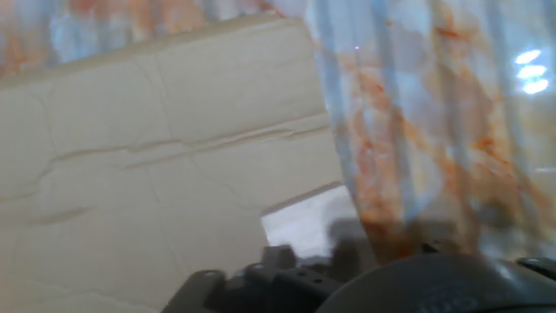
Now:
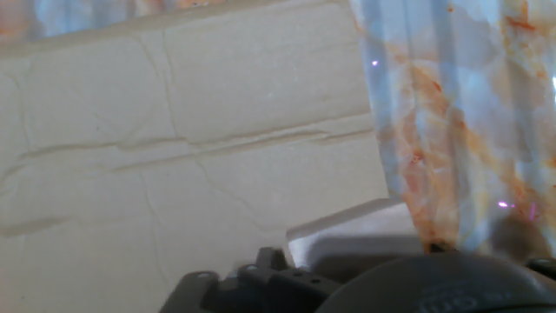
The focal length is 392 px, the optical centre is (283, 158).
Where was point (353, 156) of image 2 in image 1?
[314, 148]
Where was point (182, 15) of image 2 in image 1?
[171, 40]
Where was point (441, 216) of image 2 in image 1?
[387, 191]
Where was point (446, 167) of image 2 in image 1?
[390, 153]
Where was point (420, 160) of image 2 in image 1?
[368, 148]
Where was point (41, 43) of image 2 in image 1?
[58, 68]
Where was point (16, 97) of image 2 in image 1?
[42, 114]
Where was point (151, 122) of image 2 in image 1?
[151, 129]
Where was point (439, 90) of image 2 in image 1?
[381, 91]
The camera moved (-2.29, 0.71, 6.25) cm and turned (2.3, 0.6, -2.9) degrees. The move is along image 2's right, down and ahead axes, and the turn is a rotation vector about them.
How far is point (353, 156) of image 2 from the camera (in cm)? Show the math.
Same point in image 1: (314, 148)
Lens distortion: small
Corrected for the turn = (314, 148) rotated by (-2.3, -0.6, 2.9) degrees = (310, 165)
Disparity in x = 310 - 353 = -43 px
Pixels from centre = 310 - 283 = 27 px
Depth = (focal length × move right - pixels from centre × move ahead) / disparity = (392 × (-2.29) - 27 × 6.25) / (-43) = (-897.68 - 168.75) / (-43) = -1066.43 / (-43) = 24.8 cm
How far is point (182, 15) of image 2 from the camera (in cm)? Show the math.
Same point in image 1: (171, 40)
Lens distortion: small
Corrected for the turn = (171, 40) rotated by (-2.3, -0.6, 2.9) degrees = (174, 51)
Disparity in y = 51 - 15 = 36 px
Pixels from centre = 51 - 158 = -107 px
Depth = (focal length × move down - pixels from centre × move ahead) / disparity = (392 × 0.71 - (-107) × 6.25) / 36 = (278.32 - (-668.75)) / 36 = 947.07 / 36 = 26.3 cm
